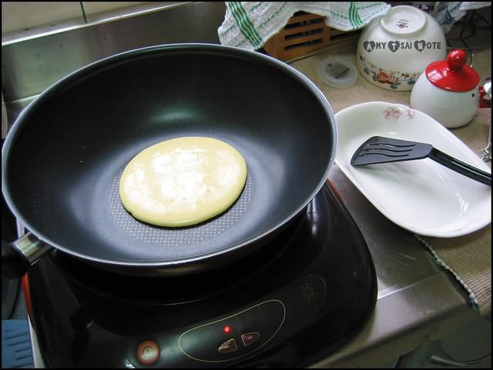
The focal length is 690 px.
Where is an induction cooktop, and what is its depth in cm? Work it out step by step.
Position in the image: (214, 305)
Edge pixels: (35, 329), (374, 280)
Apparent span = sqrt((374 - 35)**2 + (329 - 280)**2) = 343 px
Actual span ~ 32.2 cm
Depth = focal length * actual span / apparent span = 690 * 32.2 / 343 = 64.8 cm
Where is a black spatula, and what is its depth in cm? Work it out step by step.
Position in the image: (411, 153)
Edge pixels: (359, 147), (490, 175)
Apparent span = sqrt((490 - 359)**2 + (175 - 147)**2) = 134 px
Actual span ~ 14.6 cm
Depth = focal length * actual span / apparent span = 690 * 14.6 / 134 = 75.2 cm
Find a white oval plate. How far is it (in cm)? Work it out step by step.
Position in the image: (414, 180)
Edge pixels: (338, 112), (483, 226)
Apparent span = sqrt((483 - 338)**2 + (226 - 112)**2) = 184 px
Actual span ~ 20.0 cm
Depth = focal length * actual span / apparent span = 690 * 20.0 / 184 = 75.0 cm
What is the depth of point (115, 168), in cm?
82.0
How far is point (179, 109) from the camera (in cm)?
85.9
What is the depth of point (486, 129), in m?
0.841
